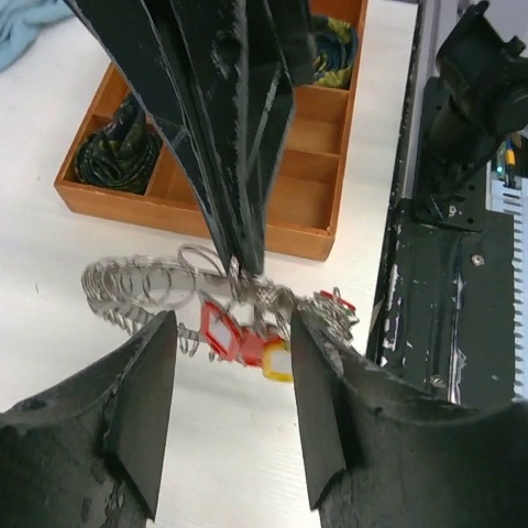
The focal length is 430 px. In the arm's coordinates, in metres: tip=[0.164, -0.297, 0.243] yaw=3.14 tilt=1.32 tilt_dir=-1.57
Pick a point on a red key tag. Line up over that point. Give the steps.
Red key tag: at (221, 330)
Spot straight below the gripper: (234, 348)
Offset right in the picture ≈ -0.005 m
Offset up in the picture ≈ 0.006 m
Picture right, in the arm's axes = (cos(yaw), sin(yaw)) = (cos(3.14), sin(3.14)) = (-1.000, 0.002)
Picture up, in the arm's axes = (-sin(yaw), cos(yaw)) = (-0.002, -1.000)
Move = offset right × picture right + offset up × picture up = -0.005 × (-1.000, 0.002) + 0.006 × (-0.002, -1.000) = (0.005, -0.006) m
Goal = tip + move = (0.164, -0.297) + (0.005, -0.006) = (0.169, -0.303) m
Distance to move = √(0.005² + (-0.006)²) = 0.008 m
Lined up before the move (within 0.02 m)? 0.008 < 0.02, so yes
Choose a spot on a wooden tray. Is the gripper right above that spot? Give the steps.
Wooden tray: at (304, 204)
Spot straight below the gripper: (234, 348)
Offset right in the picture ≈ 0.067 m
Offset up in the picture ≈ 0.190 m
Picture right, in the arm's axes = (cos(yaw), sin(yaw)) = (cos(3.14), sin(3.14)) = (-1.000, 0.002)
Picture up, in the arm's axes = (-sin(yaw), cos(yaw)) = (-0.002, -1.000)
Move = offset right × picture right + offset up × picture up = 0.067 × (-1.000, 0.002) + 0.190 × (-0.002, -1.000) = (-0.067, -0.190) m
Goal = tip + move = (0.164, -0.297) + (-0.067, -0.190) = (0.097, -0.487) m
Distance to move = √((-0.067)² + (-0.190)²) = 0.201 m
Lined up (within 0.02 m)? 0.201 ≥ 0.02, so no
